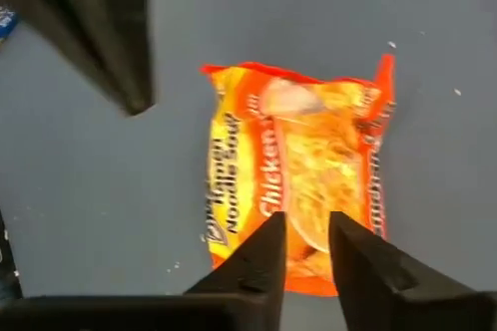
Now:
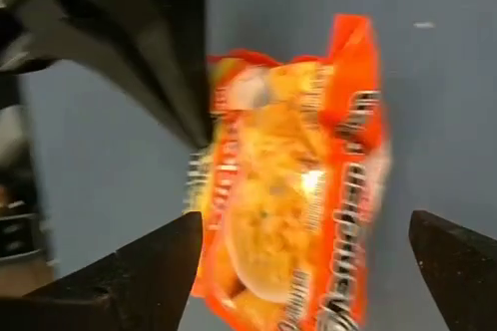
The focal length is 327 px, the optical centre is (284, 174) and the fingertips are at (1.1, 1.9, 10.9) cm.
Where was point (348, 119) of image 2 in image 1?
[374, 121]
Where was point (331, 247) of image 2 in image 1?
[369, 210]
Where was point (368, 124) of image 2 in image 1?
[383, 123]
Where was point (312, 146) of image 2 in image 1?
[349, 141]
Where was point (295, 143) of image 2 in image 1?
[337, 141]
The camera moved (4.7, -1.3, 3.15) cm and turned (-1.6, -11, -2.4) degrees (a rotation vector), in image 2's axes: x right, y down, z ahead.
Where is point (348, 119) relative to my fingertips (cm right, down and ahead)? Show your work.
Match in image 1: (374, 121)
Lens distortion: small
Corrected for the turn = (374, 121) rotated by (1.6, 11, 2.4) degrees = (450, 113)
Parallax in x = 450 - 348 = 102 px
Pixels from centre = 450 - 284 = 166 px
Depth = (focal length × move right - pixels from centre × move ahead) / parallax = (327 × 4.7 - 166 × 3.15) / 102 = (1536.9 - 522.9) / 102 = 1014 / 102 = 9.9 cm
Right of the camera = (x - centre x) × depth / focal length = (348 - 284) × 9.9 / 327 = 1.9 cm
Down from the camera = (y - centre y) × depth / focal length = (119 - 174) × 9.9 / 327 = -1.7 cm
From the fingertips = (right, down, depth) - fingertips = (1.9, -1.7, 9.9) - (1.1, 1.9, 10.9) = (0.8, -3.6, -1.0) cm
Would the fingertips close on that exact spot? no
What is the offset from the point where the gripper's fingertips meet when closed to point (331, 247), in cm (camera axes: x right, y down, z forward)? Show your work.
Match in image 1: (369, 210)
Lens distortion: small
Corrected for the turn = (369, 210) rotated by (1.6, 11, 2.4) degrees = (439, 208)
Parallax in x = 439 - 331 = 108 px
Pixels from centre = 439 - 284 = 155 px
Depth = (focal length × move right - pixels from centre × move ahead) / parallax = (327 × 4.7 - 155 × 3.15) / 108 = (1536.9 - 488.25) / 108 = 1048.65 / 108 = 9.7 cm
Right of the camera = (x - centre x) × depth / focal length = (331 - 284) × 9.7 / 327 = 1.4 cm
Down from the camera = (y - centre y) × depth / focal length = (247 - 174) × 9.7 / 327 = 2.2 cm
From the fingertips = (right, down, depth) - fingertips = (1.4, 2.2, 9.7) - (1.1, 1.9, 10.9) = (0.3, 0.3, -1.2) cm
Would the fingertips close on that exact spot? yes
